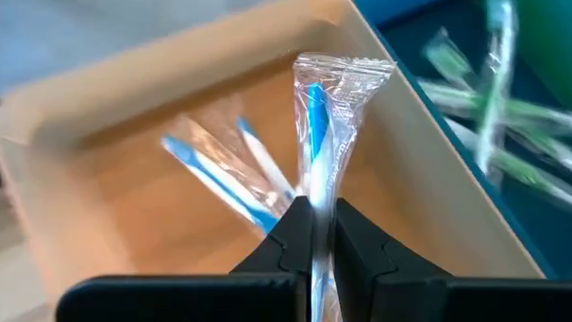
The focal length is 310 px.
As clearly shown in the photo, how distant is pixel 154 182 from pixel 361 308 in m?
0.158

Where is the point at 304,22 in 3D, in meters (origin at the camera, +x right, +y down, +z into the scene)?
(0.012, -0.088, 0.193)

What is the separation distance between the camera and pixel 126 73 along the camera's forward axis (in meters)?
0.165

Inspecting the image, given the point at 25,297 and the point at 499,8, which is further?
the point at 499,8

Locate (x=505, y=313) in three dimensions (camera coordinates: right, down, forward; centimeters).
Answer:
(2.6, 1.8, 3.5)

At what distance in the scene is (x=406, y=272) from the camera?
0.058 metres

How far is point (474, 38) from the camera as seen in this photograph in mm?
256

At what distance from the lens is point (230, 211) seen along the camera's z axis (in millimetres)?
190

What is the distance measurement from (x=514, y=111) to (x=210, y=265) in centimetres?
23.5

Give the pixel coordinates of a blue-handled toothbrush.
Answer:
[319, 124]

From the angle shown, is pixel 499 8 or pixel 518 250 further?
pixel 499 8

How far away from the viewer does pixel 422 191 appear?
184 millimetres

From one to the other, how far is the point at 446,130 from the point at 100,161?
199mm

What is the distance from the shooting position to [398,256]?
0.064 metres

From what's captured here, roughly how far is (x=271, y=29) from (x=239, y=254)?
13.9cm

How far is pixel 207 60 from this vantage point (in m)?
0.187

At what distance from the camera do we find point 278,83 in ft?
0.737

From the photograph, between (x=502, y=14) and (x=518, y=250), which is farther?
(x=502, y=14)

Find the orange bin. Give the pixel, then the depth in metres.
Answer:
[176, 48], 0.167 metres
